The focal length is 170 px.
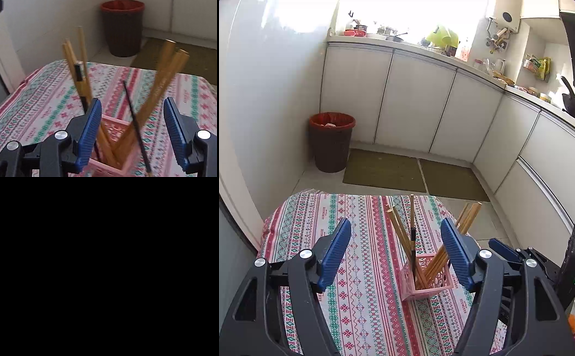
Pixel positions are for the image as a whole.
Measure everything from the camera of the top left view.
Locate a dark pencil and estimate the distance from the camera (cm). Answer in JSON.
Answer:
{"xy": [137, 132], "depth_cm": 20.9}

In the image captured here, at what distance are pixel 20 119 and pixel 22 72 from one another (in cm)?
18.5

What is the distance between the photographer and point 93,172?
262 millimetres

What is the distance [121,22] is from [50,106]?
2.083 feet

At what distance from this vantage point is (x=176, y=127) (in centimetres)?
8.7

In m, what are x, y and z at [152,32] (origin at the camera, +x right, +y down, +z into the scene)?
(0.304, -0.388, 1.122)

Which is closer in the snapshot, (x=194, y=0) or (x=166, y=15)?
(x=194, y=0)

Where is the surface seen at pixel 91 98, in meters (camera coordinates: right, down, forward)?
(-0.023, 0.014, 0.233)

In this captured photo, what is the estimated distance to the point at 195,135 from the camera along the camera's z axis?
75 millimetres

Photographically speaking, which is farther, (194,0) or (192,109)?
(194,0)

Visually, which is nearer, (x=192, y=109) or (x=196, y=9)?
(x=192, y=109)

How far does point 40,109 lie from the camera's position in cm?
41.6

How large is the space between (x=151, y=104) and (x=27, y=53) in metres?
0.60

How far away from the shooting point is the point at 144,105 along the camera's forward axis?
0.676 ft

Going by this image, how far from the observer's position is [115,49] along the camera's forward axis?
1022mm

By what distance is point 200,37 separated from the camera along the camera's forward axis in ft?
3.15

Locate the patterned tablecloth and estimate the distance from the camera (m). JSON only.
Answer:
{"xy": [47, 107], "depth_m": 0.418}

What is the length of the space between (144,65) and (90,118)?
880 millimetres

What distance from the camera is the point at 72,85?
46.9 cm
